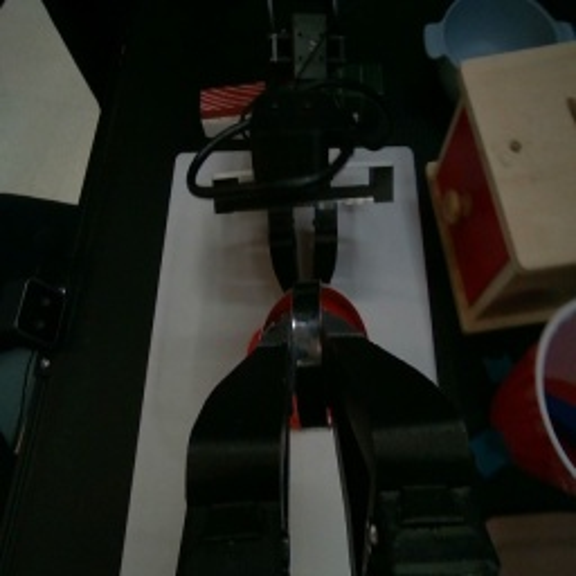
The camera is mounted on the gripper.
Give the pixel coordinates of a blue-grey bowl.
<502, 28>

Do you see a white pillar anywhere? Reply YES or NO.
NO

